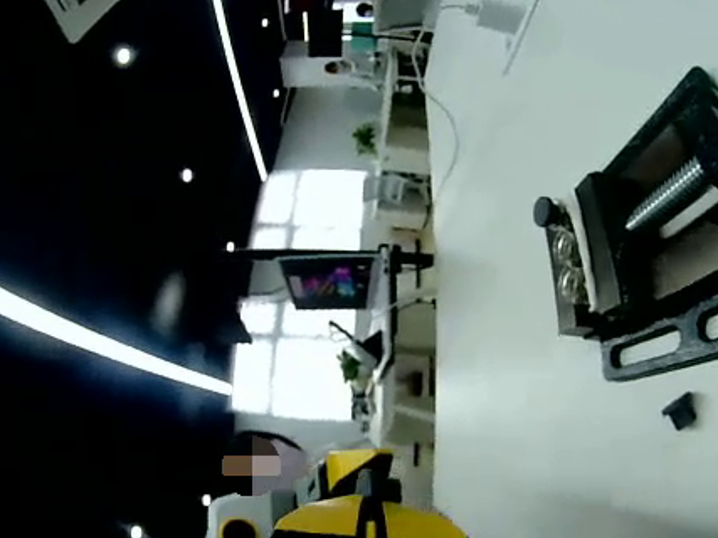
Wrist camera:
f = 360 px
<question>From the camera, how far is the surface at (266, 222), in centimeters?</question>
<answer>456.0 centimetres.</answer>
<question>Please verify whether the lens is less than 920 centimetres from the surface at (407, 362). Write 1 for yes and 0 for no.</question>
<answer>1</answer>
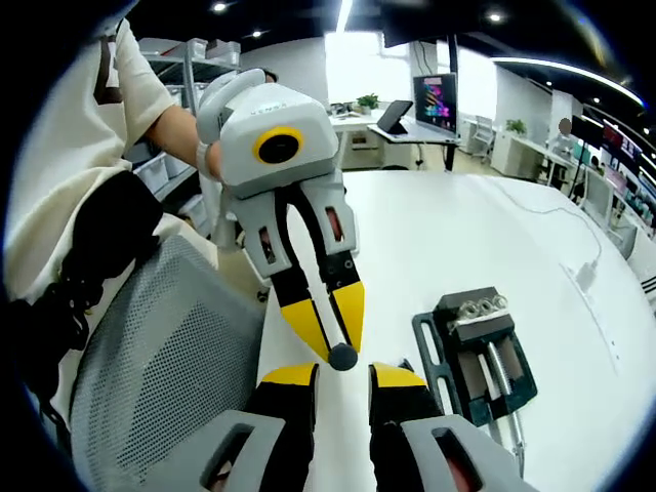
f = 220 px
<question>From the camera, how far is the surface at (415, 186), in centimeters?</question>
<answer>53.5 centimetres.</answer>
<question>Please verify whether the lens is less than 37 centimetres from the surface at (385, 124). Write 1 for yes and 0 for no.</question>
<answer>0</answer>
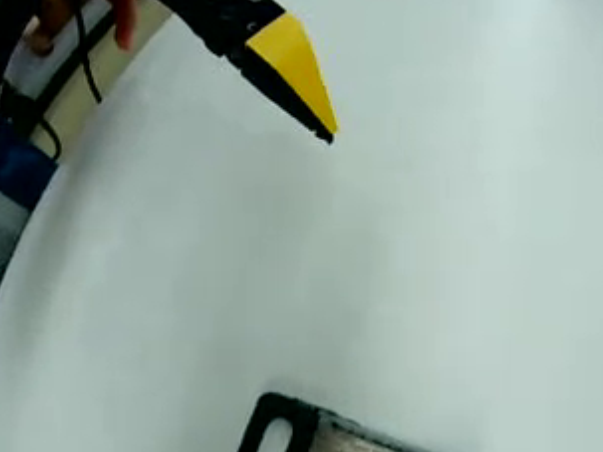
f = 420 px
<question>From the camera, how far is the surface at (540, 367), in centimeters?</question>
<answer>17.3 centimetres.</answer>
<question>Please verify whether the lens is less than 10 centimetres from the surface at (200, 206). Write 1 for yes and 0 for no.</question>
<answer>0</answer>
